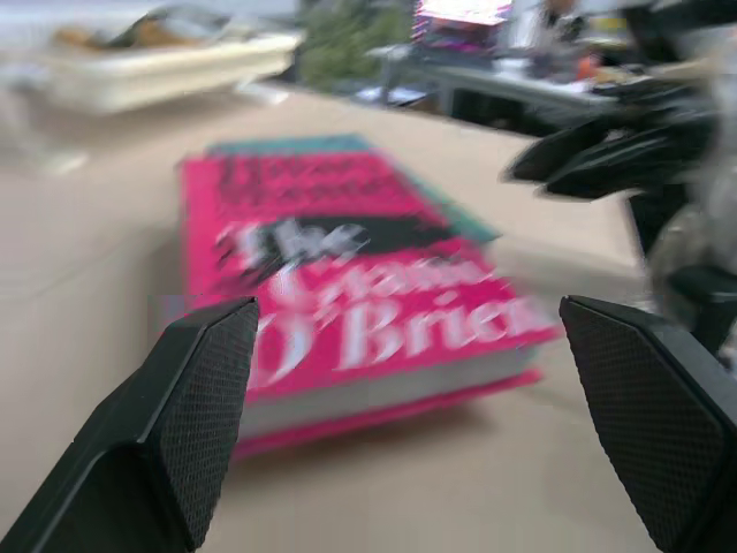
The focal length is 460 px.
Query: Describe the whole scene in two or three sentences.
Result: A thick, bright pink book lies on a beige tabletop, with something teal showing behind it, and two dark gripper fingers reach in from the bottom corners. A pale tray sits at the back left, and black mechanical parts, perhaps another gripper, are at the right. The blurry background shows another table with assorted items and a bright screen.
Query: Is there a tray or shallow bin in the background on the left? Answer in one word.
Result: Yes
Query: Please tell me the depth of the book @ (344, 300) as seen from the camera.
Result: It's 21.1 cm away.
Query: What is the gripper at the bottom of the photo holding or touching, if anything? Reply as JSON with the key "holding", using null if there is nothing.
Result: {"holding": null}
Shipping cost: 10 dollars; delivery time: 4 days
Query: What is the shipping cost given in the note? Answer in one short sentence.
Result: The shipping cost is 10 dollars.
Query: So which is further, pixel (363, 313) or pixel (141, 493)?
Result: Pixel (363, 313) is further.
